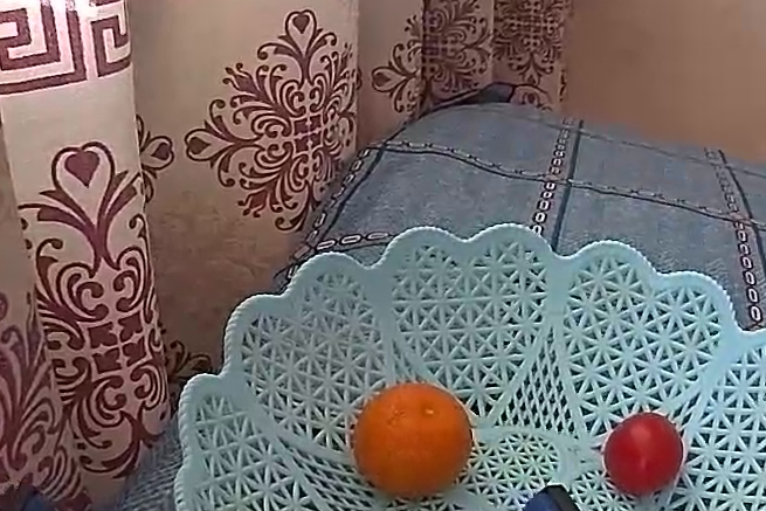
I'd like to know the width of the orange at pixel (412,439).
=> 38 mm
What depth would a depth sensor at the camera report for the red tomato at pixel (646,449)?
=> 217 mm
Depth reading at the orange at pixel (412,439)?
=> 218 mm
